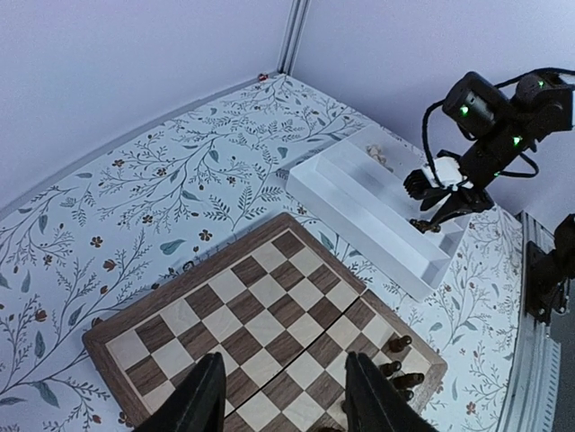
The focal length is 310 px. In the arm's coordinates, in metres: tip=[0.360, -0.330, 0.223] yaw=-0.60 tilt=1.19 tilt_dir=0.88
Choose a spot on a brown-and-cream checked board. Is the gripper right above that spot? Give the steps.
Brown-and-cream checked board: at (274, 303)
Spot straight below the gripper: (238, 410)
Offset right in the image: about 0.031 m
Offset up in the image: about 0.113 m
Image right, in the arm's axes = (cos(yaw), sin(yaw)) = (cos(-0.60), sin(-0.60)) = (0.825, -0.565)
Image up, in the arm's axes = (-sin(yaw), cos(yaw)) = (0.565, 0.825)
Move = offset right * image right + offset up * image up = 0.031 * (0.825, -0.565) + 0.113 * (0.565, 0.825) = (0.089, 0.076) m
New position = tip + move = (0.360, -0.330) + (0.089, 0.076) = (0.449, -0.254) m
Distance to move = sqrt(0.089^2 + 0.076^2) = 0.117 m
Lined up (within 0.02 m)? 0.117 >= 0.02, so no
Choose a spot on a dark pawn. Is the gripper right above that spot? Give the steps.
Dark pawn: at (398, 344)
Spot straight below the gripper: (238, 410)
Offset right in the image: about 0.166 m
Offset up in the image: about 0.067 m
Image right, in the arm's axes = (cos(yaw), sin(yaw)) = (cos(-0.60), sin(-0.60)) = (0.825, -0.565)
Image up, in the arm's axes = (-sin(yaw), cos(yaw)) = (0.565, 0.825)
Move = offset right * image right + offset up * image up = 0.166 * (0.825, -0.565) + 0.067 * (0.565, 0.825) = (0.175, -0.039) m
New position = tip + move = (0.360, -0.330) + (0.175, -0.039) = (0.535, -0.369) m
Distance to move = sqrt(0.175^2 + (-0.039)^2) = 0.179 m
Lined up (within 0.02 m)? 0.179 >= 0.02, so no
